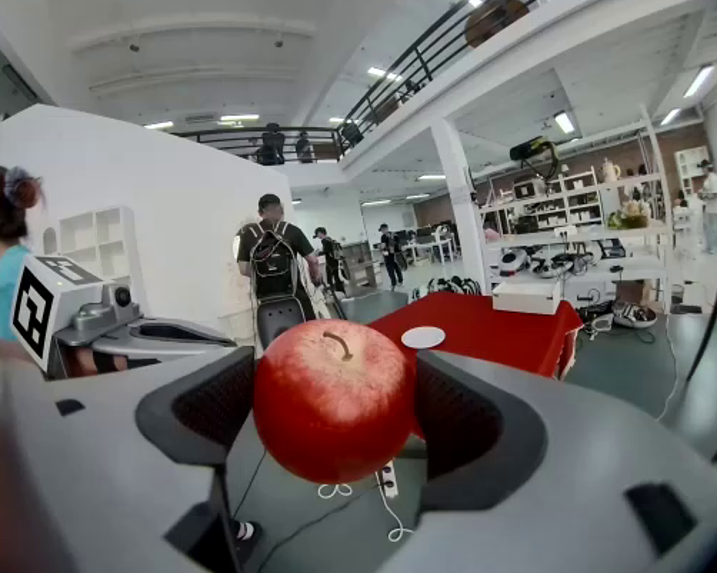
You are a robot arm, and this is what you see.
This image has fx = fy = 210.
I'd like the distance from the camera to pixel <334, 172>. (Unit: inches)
158.7 inches.
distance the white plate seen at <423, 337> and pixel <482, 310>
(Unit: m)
0.313 metres.
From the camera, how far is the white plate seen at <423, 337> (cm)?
79.0 centimetres.
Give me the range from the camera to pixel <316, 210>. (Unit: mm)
5174 millimetres.
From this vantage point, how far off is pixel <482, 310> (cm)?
88.3 centimetres.
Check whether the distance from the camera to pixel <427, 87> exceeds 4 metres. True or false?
False.
